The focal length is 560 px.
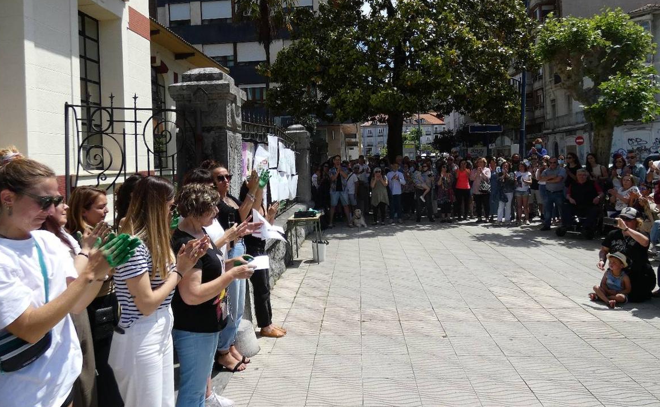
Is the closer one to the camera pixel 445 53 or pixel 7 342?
pixel 7 342

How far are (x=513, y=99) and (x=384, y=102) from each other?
15.6 ft

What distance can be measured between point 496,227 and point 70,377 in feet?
43.9

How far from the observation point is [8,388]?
2210 mm

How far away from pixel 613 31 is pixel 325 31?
7.82 metres

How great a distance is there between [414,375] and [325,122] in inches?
1263

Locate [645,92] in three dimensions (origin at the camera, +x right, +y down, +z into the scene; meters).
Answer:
(6.69, -2.35, 12.06)

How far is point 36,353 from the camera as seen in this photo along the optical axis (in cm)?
228

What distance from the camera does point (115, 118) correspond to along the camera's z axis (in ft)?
33.4

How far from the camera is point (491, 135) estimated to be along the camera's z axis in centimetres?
3998

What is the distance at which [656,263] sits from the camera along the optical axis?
967 cm

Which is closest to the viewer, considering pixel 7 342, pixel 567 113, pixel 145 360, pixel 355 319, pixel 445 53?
pixel 7 342

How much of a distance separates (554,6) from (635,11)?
34.7ft

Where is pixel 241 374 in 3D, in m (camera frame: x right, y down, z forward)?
(-0.80, 1.54, 5.05)

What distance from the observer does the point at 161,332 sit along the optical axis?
306cm

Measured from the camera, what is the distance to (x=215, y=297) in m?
3.57

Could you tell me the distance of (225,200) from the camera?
17.6 ft

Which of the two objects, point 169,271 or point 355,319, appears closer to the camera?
point 169,271

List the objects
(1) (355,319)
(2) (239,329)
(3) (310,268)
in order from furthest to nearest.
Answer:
(3) (310,268) → (1) (355,319) → (2) (239,329)

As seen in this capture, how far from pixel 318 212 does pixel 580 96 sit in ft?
24.1

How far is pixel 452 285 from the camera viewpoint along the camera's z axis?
8452 millimetres

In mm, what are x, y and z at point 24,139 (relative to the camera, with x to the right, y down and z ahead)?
(-4078, -849, 7487)

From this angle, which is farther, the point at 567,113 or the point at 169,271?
the point at 567,113
